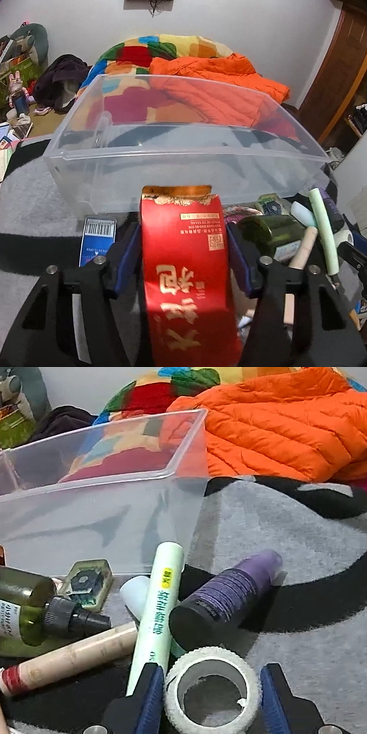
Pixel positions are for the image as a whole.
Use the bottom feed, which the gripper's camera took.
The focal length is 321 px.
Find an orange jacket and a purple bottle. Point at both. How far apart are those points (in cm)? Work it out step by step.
Orange jacket: pixel (293, 423), depth ≈ 44.4 cm
Purple bottle: pixel (225, 598), depth ≈ 14.3 cm
Offset across the image ≈ 30.3 cm
Depth offset = 44.4 − 14.3 = 30.1 cm
Total distance = √(offset across the image² + depth offset²) = √(30.3² + 30.1²) = 42.7 cm
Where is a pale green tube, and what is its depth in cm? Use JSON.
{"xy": [158, 614], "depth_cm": 14.7}
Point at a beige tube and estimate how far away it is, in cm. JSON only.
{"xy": [71, 658], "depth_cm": 14.8}
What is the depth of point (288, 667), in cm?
14.9
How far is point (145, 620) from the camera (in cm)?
14.6
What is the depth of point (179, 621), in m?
0.138
